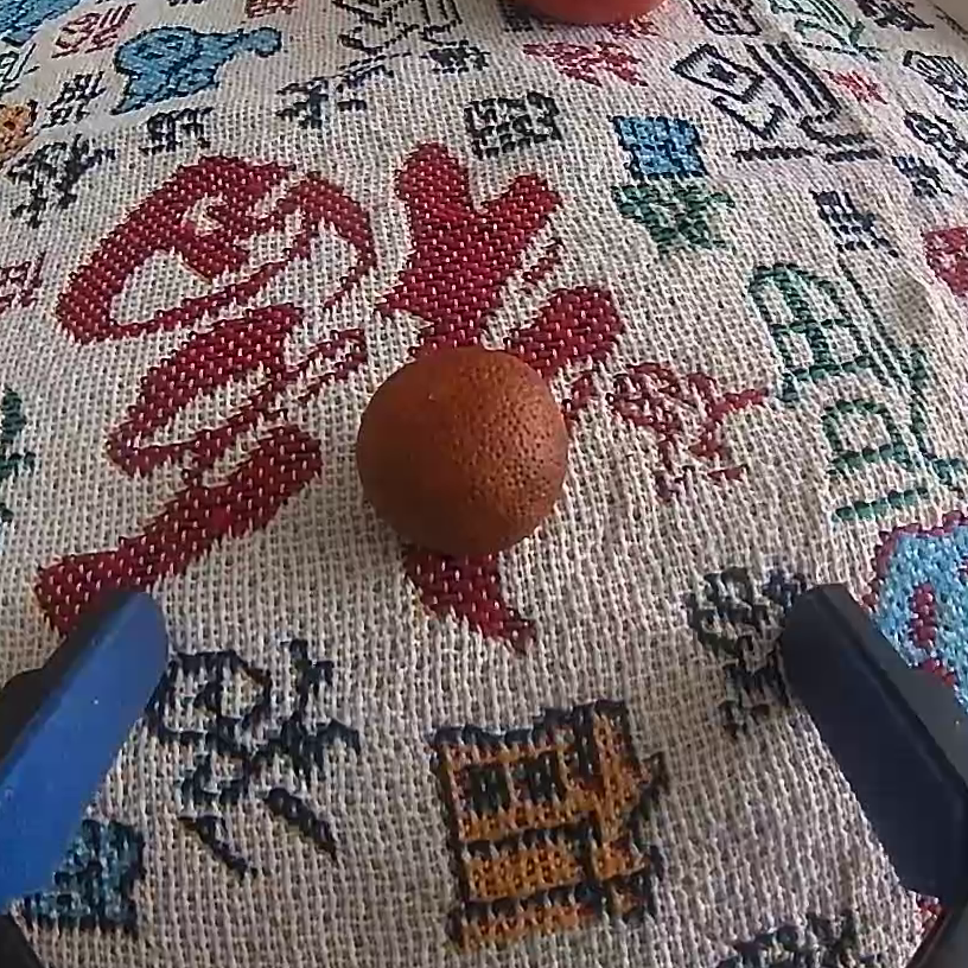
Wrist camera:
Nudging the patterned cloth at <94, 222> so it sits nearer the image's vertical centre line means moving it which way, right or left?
right

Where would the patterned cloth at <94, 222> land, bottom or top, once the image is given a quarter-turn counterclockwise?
bottom

